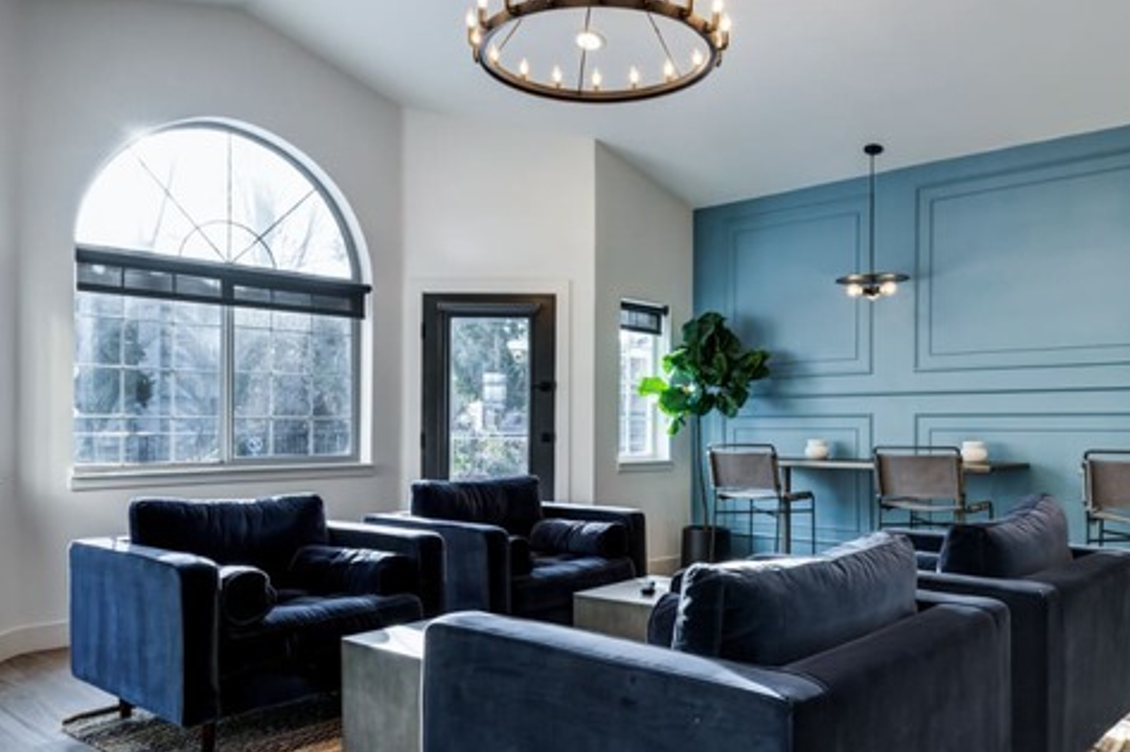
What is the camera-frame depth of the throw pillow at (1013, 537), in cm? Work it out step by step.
Edge pixels: (937, 564), (1068, 526)
Physical span across the line of sight ≈ 39.7 cm
Apparent span = √((1068 − 937)² + (564 − 526)²) = 136 px
Focal length ≈ 870 px
Depth = focal length × physical span / apparent span = 870 × 39.7 / 136 = 254.0 cm
